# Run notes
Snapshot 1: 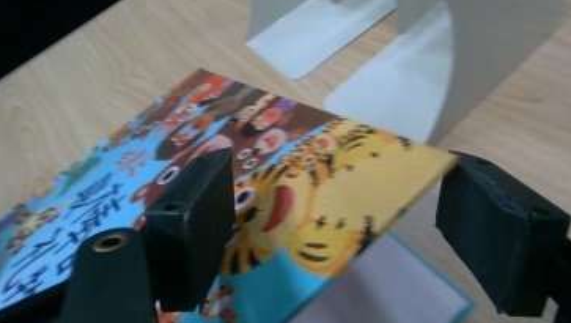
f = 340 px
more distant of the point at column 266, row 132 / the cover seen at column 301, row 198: the point at column 266, row 132
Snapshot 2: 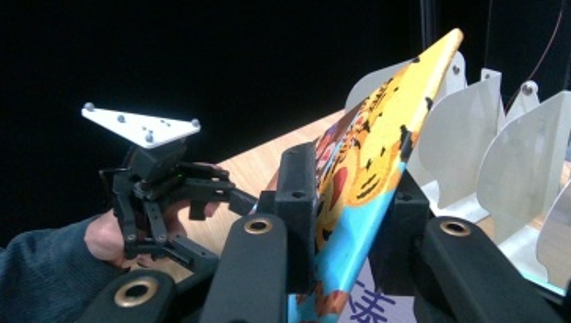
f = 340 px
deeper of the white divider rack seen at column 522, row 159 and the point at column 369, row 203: the white divider rack seen at column 522, row 159
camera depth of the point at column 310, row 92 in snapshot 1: 25.2 centimetres
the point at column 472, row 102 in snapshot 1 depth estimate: 18.8 centimetres
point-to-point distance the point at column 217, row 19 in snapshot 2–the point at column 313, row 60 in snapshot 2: 38.3 centimetres
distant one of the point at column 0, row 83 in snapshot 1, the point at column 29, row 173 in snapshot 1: the point at column 0, row 83 in snapshot 1
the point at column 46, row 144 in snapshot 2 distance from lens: 100.8 centimetres
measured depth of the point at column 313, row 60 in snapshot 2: 127.8 centimetres
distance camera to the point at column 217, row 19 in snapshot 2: 107.4 centimetres
